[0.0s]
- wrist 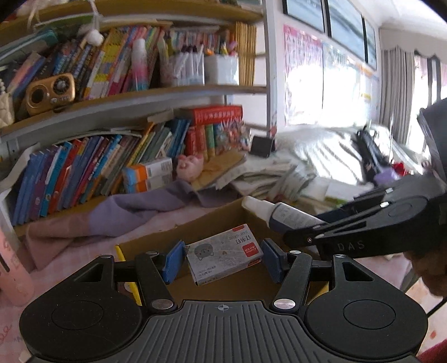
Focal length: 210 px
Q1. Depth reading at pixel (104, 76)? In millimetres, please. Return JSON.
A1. {"answer_mm": 440}

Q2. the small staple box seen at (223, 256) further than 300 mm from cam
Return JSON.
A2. {"answer": false}

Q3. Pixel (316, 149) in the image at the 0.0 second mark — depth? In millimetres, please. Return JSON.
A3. {"answer_mm": 1103}

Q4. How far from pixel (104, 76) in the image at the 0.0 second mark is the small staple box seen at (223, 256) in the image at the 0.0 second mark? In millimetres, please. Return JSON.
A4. {"answer_mm": 577}

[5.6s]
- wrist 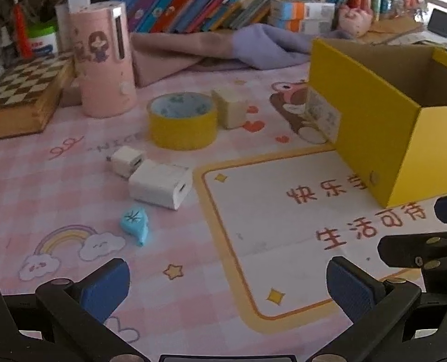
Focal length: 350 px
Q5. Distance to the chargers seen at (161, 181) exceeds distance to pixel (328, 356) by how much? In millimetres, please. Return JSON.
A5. {"answer_mm": 267}

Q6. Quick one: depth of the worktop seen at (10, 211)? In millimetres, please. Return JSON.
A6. {"answer_mm": 329}

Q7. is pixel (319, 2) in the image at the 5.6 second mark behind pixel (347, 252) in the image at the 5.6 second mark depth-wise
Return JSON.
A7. {"answer": true}

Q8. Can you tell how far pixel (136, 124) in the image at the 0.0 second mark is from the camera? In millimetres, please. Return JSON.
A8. {"answer_mm": 705}

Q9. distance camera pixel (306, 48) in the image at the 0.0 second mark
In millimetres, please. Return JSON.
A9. {"answer_mm": 1110}

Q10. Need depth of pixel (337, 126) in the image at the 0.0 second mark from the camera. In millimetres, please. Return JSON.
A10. {"answer_mm": 1637}

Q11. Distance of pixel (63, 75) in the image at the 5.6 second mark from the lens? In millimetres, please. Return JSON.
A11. {"answer_mm": 550}

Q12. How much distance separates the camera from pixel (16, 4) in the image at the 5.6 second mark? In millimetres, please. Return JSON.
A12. {"answer_mm": 529}

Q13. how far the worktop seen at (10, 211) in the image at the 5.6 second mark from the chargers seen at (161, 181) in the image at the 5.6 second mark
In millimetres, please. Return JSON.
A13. {"answer_mm": 177}

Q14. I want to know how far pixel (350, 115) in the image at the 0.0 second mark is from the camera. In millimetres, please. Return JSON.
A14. {"answer_mm": 1757}

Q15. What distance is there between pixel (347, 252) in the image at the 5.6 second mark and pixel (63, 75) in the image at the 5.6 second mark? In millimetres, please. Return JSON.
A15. {"answer_mm": 536}

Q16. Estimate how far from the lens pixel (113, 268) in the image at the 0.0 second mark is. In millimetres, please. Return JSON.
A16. {"answer_mm": 78}

